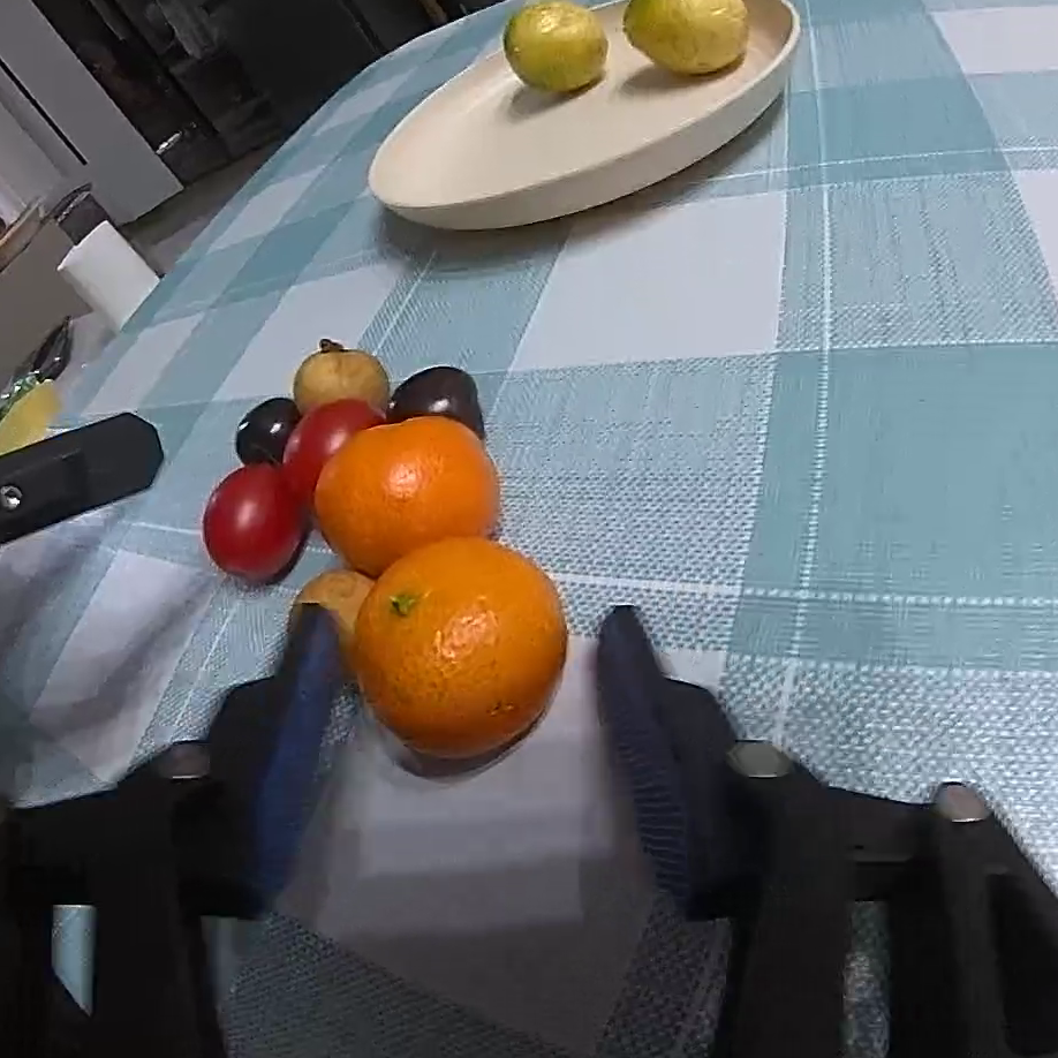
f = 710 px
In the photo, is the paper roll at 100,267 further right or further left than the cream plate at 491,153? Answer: left
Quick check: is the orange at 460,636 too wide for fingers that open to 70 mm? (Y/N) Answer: N
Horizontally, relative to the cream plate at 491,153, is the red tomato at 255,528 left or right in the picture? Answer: left
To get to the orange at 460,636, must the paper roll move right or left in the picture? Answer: right
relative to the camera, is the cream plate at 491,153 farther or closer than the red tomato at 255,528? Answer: farther
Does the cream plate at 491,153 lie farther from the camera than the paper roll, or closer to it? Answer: closer
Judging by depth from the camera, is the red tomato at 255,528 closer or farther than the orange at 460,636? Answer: farther
